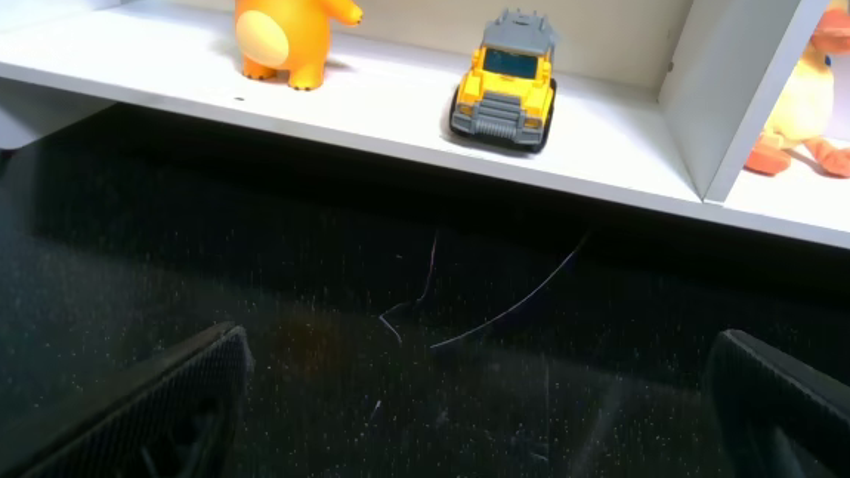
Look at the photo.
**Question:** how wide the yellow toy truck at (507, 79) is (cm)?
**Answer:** 5.3 cm

